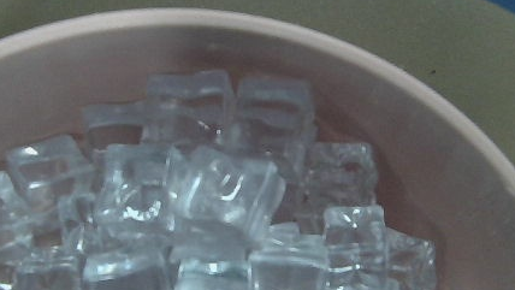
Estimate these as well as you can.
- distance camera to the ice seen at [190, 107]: 16cm.
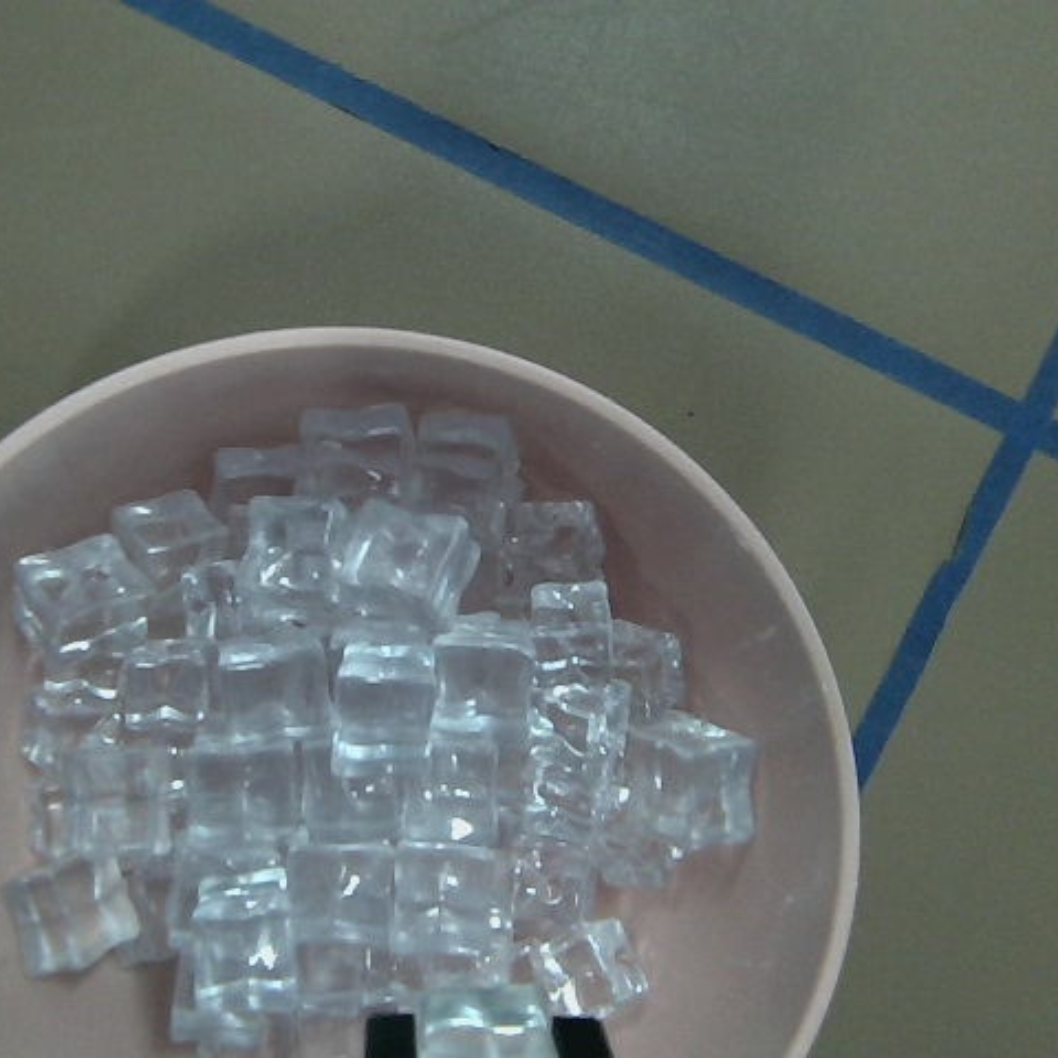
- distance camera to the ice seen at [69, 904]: 24cm.
